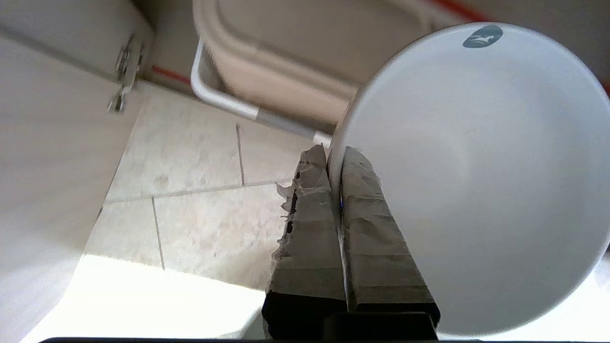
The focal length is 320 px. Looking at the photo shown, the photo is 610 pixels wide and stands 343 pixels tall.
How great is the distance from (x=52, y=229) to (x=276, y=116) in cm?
33.4

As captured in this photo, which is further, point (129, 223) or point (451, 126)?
point (129, 223)

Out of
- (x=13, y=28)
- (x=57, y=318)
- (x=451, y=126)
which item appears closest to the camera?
(x=451, y=126)

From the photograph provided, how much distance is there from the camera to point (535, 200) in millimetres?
131

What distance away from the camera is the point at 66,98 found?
324mm

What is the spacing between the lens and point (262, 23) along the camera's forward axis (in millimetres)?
285

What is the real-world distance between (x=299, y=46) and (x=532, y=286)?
0.823ft

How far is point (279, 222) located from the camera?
70.9 cm

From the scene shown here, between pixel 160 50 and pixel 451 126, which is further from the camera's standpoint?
pixel 160 50

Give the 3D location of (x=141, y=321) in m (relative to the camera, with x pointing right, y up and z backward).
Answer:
(-0.348, -0.319, -0.659)

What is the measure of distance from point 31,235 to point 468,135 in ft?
1.520

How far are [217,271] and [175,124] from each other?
32.6 centimetres

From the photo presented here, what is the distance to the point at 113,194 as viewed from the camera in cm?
62.2

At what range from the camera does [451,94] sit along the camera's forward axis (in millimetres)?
133

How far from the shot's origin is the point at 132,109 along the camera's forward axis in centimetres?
52.2

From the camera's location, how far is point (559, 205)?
126mm

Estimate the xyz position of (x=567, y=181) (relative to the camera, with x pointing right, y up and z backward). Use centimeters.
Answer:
(10.5, -0.4, -12.4)

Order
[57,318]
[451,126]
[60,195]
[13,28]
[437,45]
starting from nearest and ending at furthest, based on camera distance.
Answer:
1. [437,45]
2. [451,126]
3. [13,28]
4. [60,195]
5. [57,318]

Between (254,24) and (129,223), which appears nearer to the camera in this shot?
(254,24)

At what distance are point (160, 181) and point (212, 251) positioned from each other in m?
0.183

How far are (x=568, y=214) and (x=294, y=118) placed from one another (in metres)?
0.331

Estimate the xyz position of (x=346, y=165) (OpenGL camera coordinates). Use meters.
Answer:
(0.013, 0.002, -0.101)

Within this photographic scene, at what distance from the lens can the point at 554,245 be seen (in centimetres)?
12.3
